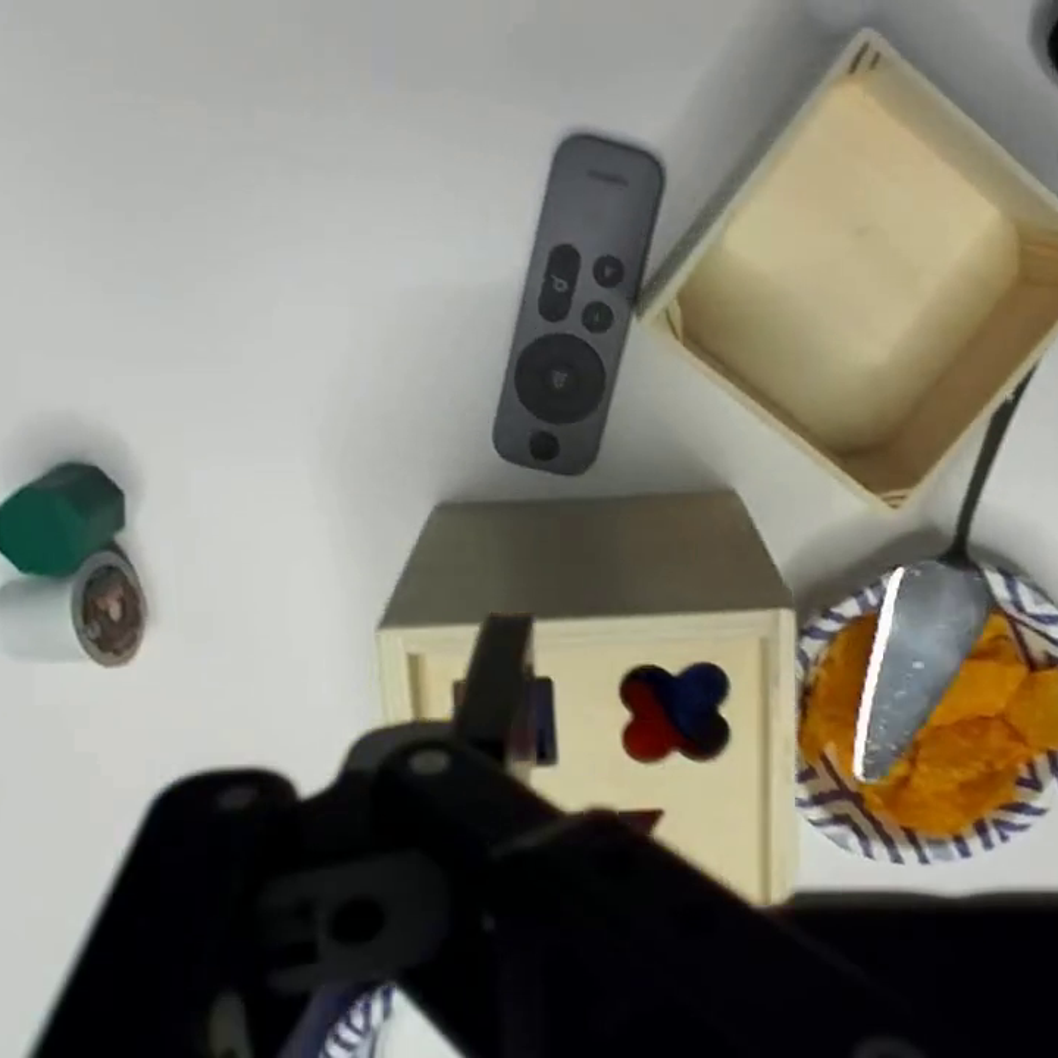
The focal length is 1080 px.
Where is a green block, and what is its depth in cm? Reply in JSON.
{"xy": [60, 516], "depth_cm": 44.0}
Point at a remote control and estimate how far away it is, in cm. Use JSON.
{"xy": [603, 174], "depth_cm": 44.1}
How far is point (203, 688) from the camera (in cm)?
51.2
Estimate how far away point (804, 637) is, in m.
0.476
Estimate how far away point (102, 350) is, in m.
0.462
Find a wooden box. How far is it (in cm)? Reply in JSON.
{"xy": [642, 578], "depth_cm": 39.0}
